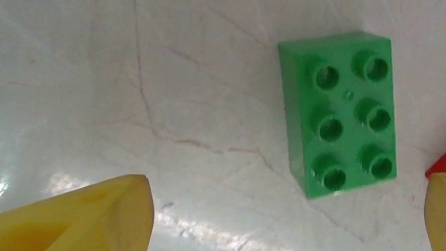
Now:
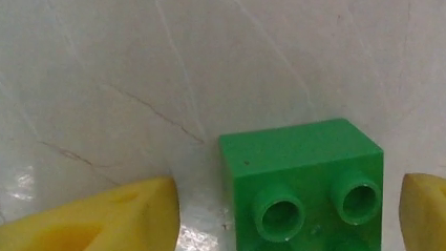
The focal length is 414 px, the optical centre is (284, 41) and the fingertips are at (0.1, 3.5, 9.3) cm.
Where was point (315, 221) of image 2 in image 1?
[348, 86]
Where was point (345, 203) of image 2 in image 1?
[368, 70]
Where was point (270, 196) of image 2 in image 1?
[319, 65]
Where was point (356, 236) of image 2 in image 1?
[376, 98]
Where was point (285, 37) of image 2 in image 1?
out of view
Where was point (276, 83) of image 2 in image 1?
[315, 6]
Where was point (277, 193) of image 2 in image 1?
[324, 63]
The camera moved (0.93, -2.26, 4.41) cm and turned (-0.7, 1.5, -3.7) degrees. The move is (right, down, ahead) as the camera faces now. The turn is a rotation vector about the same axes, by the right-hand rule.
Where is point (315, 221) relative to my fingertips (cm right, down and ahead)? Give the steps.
In image 1: (348, 86)
Lens distortion: small
Without the rotation = (348, 86) rotated by (0.7, -1.5, 3.7) degrees = (334, 84)
Disparity in y = 84 - 221 = -137 px
Pixels from centre = 84 - 41 = 43 px
Depth = (focal length * move down - pixels from centre * move ahead) / disparity = (414 * (-2.26) - 43 * 4.41) / (-137) = (-935.64 - 189.63) / (-137) = -1125.27 / (-137) = 8.2 cm
Right of the camera = (x - centre x) * depth / focal length = (315 - 284) * 8.2 / 414 = 0.6 cm
Down from the camera = (y - centre y) * depth / focal length = (221 - 41) * 8.2 / 414 = 3.6 cm
Offset = (right, down, depth) - fingertips = (0.6, 3.6, 8.2) - (0.1, 3.5, 9.3) = (0.5, 0.1, -1.1) cm
Would the fingertips close on that exact spot? yes
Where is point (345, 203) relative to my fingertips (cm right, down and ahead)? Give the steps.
In image 1: (368, 70)
Lens distortion: small
Without the rotation = (368, 70) rotated by (0.7, -1.5, 3.7) degrees = (355, 70)
Disparity in y = 70 - 203 = -133 px
Pixels from centre = 70 - 41 = 29 px
Depth = (focal length * move down - pixels from centre * move ahead) / disparity = (414 * (-2.26) - 29 * 4.41) / (-133) = (-935.64 - 127.89) / (-133) = -1063.53 / (-133) = 8.0 cm
Right of the camera = (x - centre x) * depth / focal length = (345 - 284) * 8.0 / 414 = 1.2 cm
Down from the camera = (y - centre y) * depth / focal length = (203 - 41) * 8.0 / 414 = 3.1 cm
Offset = (right, down, depth) - fingertips = (1.2, 3.1, 8.0) - (0.1, 3.5, 9.3) = (1.1, -0.4, -1.3) cm
Would the fingertips close on that exact spot? yes
